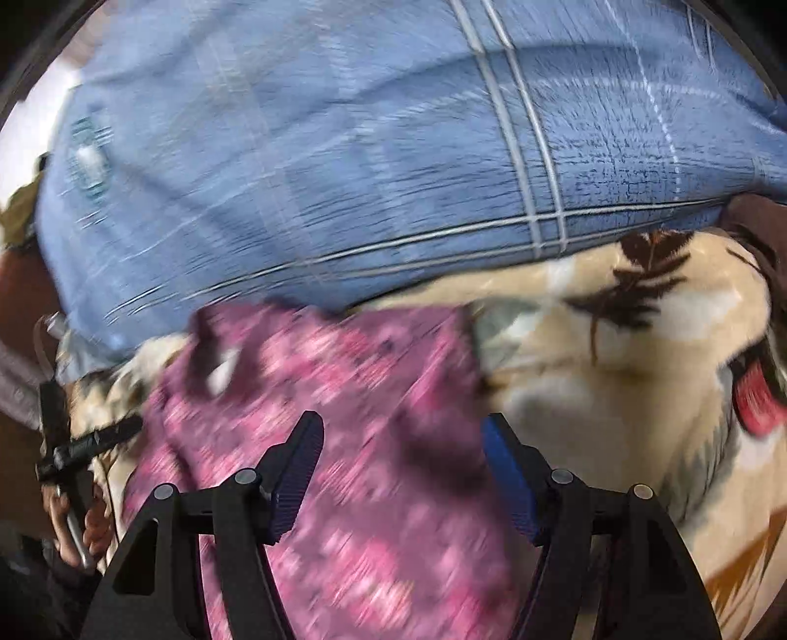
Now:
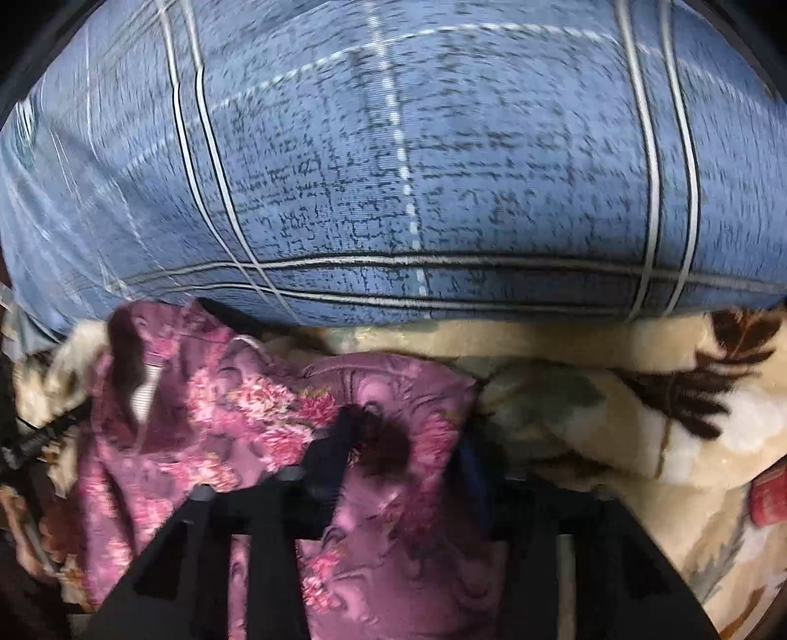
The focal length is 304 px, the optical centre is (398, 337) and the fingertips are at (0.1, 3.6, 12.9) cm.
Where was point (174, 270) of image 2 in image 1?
[247, 275]
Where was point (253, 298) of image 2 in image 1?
[311, 284]
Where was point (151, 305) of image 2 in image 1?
[228, 304]
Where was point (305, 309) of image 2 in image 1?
[347, 285]
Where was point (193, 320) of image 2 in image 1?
[264, 308]
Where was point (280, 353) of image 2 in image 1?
[331, 318]
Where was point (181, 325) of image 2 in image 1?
[254, 313]
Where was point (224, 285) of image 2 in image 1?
[288, 281]
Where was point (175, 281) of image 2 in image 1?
[246, 285]
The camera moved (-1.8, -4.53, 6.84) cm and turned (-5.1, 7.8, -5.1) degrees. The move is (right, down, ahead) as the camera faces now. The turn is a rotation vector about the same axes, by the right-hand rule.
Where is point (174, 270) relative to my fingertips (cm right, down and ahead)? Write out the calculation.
Same point in image 1: (247, 275)
Lens distortion: too large to triangulate
Depth: about 13.9 cm
Right of the camera: about -13.1 cm
Down from the camera: about -3.9 cm
From the fingertips = (right, down, depth) - fingertips = (-13.1, -3.9, 13.9) - (0.1, 3.6, 12.9) = (-13.2, -7.5, 1.0) cm
If I closed now, would that point be between the fingertips? no
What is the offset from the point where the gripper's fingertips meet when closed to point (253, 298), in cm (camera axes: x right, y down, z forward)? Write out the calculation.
Same point in image 1: (311, 284)
Lens distortion: small
With the camera's turn undone = (311, 284) rotated by (5.1, -7.8, 5.1) degrees = (268, 242)
Shift in y = 242 - 298 = -56 px
Pixels from centre = 242 - 337 = -95 px
Depth = (focal length * move down - pixels from centre * move ahead) / shift = (304 * (-4.53) - (-95) * 6.84) / (-56) = (-1377.12 - (-649.8)) / (-56) = -727.32 / (-56) = 13.0 cm
Right of the camera: about -6.8 cm
Down from the camera: about -1.8 cm
From the fingertips = (right, down, depth) - fingertips = (-6.8, -1.8, 13.0) - (0.1, 3.6, 12.9) = (-6.9, -5.4, 0.1) cm
If I closed now, would that point be between the fingertips? no
